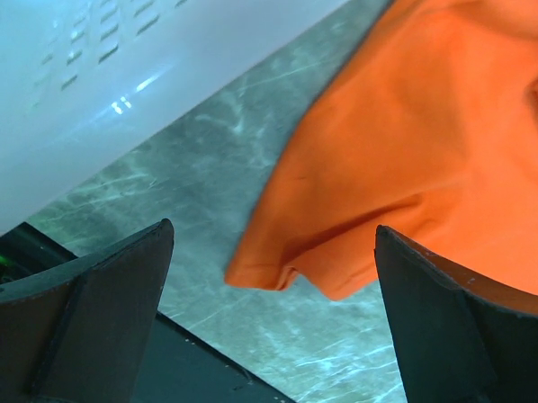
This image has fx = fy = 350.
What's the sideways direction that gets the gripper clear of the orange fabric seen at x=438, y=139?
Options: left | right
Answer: left
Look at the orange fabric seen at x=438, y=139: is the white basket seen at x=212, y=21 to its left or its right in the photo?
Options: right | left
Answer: left
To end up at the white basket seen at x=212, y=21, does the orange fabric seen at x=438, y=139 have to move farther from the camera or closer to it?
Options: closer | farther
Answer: closer
